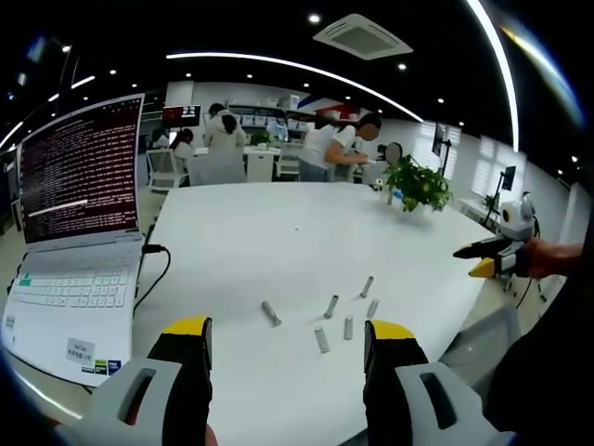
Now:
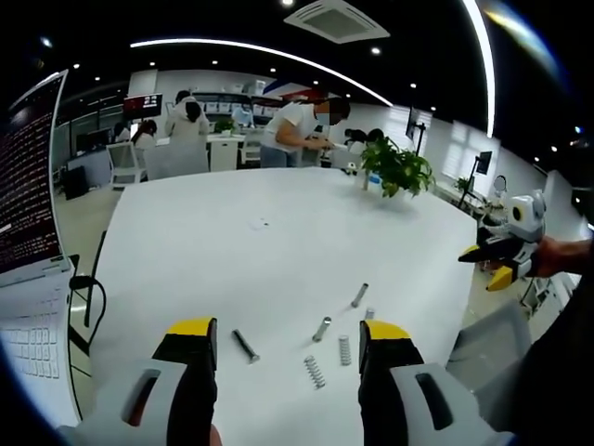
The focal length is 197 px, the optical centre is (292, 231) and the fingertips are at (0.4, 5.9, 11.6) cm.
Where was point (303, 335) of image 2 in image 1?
[317, 312]
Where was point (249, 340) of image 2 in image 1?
[274, 309]
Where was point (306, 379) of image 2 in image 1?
[315, 345]
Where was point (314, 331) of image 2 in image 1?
[325, 309]
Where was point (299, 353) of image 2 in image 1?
[311, 324]
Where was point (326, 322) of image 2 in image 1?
[334, 299]
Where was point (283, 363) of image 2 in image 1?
[298, 330]
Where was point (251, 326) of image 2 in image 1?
[276, 301]
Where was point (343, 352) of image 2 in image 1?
[347, 329]
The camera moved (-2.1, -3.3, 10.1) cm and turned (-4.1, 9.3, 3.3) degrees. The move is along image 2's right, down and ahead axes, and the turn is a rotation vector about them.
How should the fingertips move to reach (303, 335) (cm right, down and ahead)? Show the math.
In image 1: (317, 312)
Lens distortion: too large to triangulate
Depth by eye ≈ 28.7 cm
Right of the camera ≈ 1.8 cm
Down from the camera ≈ 16.9 cm
Offset = (right, down, depth) - fingertips = (1.8, 16.9, 28.7) - (0.4, 5.9, 11.6) = (1.4, 11.0, 17.1) cm
Would closing now pinch that exact spot? no
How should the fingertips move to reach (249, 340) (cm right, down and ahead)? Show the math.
In image 1: (274, 309)
Lens distortion: too large to triangulate
Depth by eye ≈ 26.6 cm
Right of the camera ≈ -6.7 cm
Down from the camera ≈ 16.8 cm
Offset = (right, down, depth) - fingertips = (-6.7, 16.8, 26.6) - (0.4, 5.9, 11.6) = (-7.1, 10.9, 15.0) cm
Would closing now pinch that exact spot? no
